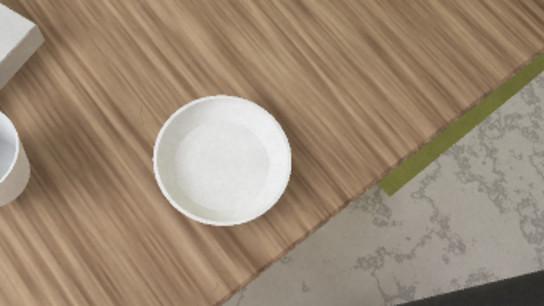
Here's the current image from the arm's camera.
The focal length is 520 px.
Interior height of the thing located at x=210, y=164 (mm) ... 13 millimeters
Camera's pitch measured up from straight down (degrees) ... 22°
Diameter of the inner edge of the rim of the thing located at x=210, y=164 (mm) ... 83 millimeters
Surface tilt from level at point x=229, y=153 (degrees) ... 0°
